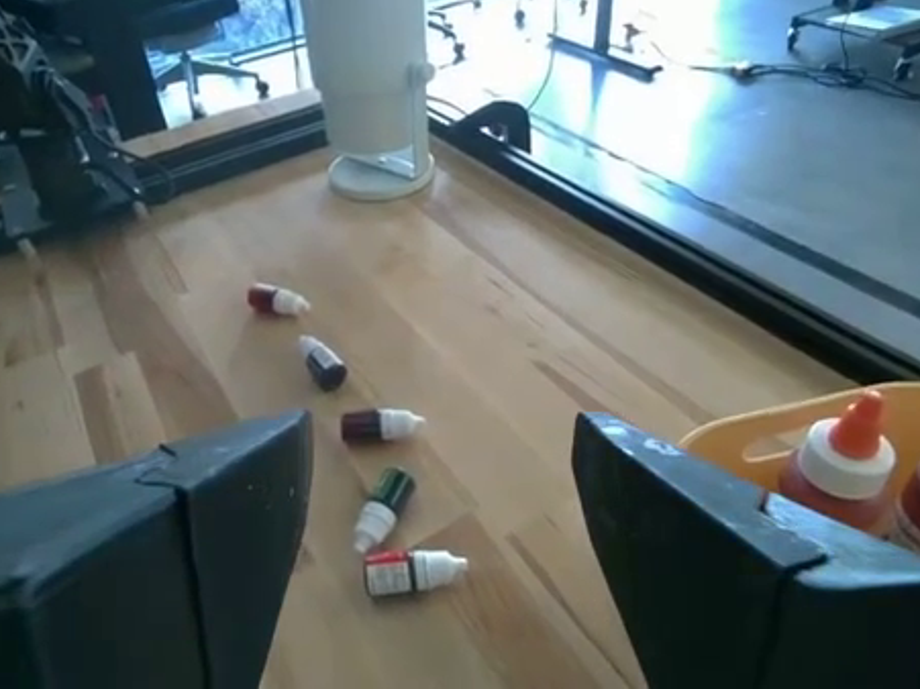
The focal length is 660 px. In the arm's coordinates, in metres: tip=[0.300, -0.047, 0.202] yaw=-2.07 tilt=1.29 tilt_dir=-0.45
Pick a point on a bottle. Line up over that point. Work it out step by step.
Bottle: pixel (833, 482)
Spot straight below the gripper: below the image
Gap right in the image ≈ 0.130 m
Gap up in the image ≈ 0.079 m
Image right, in the arm's axes = (cos(yaw), sin(yaw)) = (cos(-2.07), sin(-2.07)) = (-0.479, -0.878)
Image up, in the arm's axes = (-sin(yaw), cos(yaw)) = (0.878, -0.479)
Move = gap right × image right + gap up × image up = 0.130 × (-0.479, -0.878) + 0.079 × (0.878, -0.479) = (0.007, -0.152) m
New position = tip + move = (0.300, -0.047) + (0.007, -0.152) = (0.307, -0.199) m
Length of the move = √(0.007² + (-0.152)²) = 0.152 m
Lined up already (within 0.02 m)? 0.152 ≥ 0.02, so no
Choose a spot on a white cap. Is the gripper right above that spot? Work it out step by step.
White cap: pixel (374, 524)
Spot straight below the gripper: below the image
Gap right in the image ≈ -0.051 m
Gap up in the image ≈ 0.126 m
Image right, in the arm's axes = (cos(yaw), sin(yaw)) = (cos(-2.07), sin(-2.07)) = (-0.479, -0.878)
Image up, in the arm's axes = (-sin(yaw), cos(yaw)) = (0.878, -0.479)
Move = gap right × image right + gap up × image up = -0.051 × (-0.479, -0.878) + 0.126 × (0.878, -0.479) = (0.135, -0.016) m
New position = tip + move = (0.300, -0.047) + (0.135, -0.016) = (0.435, -0.063) m
Length of the move = √(0.135² + (-0.016)²) = 0.136 m
Lined up (within 0.02 m)? 0.136 ≥ 0.02, so no
